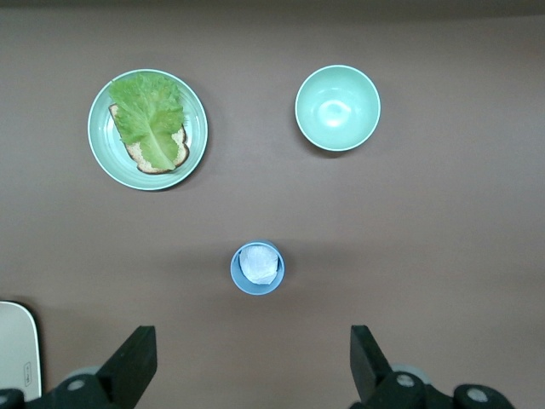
1. the pale green bowl located at (x=337, y=101) broader than 0.069 m
Answer yes or no.
yes
